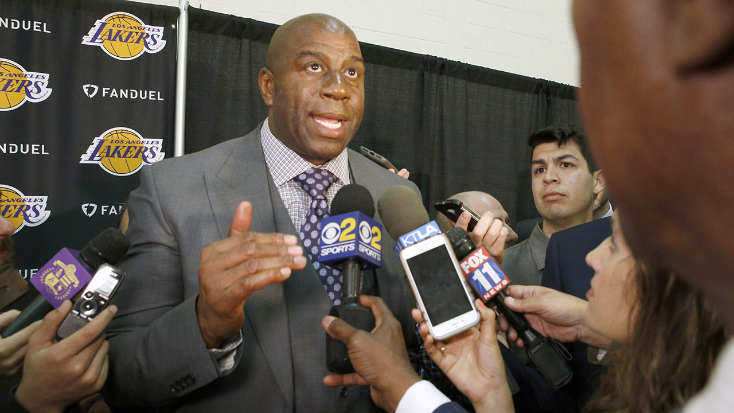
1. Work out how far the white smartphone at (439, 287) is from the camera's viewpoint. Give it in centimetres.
93.9 centimetres
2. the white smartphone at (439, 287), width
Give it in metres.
0.066 metres
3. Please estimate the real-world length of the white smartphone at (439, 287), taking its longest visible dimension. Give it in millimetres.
127 millimetres
